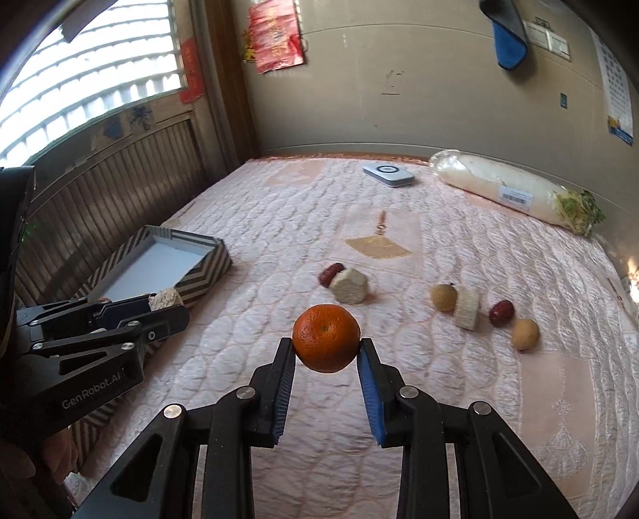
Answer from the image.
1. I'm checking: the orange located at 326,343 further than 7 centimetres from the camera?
Yes.
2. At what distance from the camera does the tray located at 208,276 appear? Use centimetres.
24.5
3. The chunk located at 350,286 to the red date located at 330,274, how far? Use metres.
0.030
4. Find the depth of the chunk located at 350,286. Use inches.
8.1
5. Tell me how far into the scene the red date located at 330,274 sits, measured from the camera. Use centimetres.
22.9
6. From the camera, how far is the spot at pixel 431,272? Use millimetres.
234
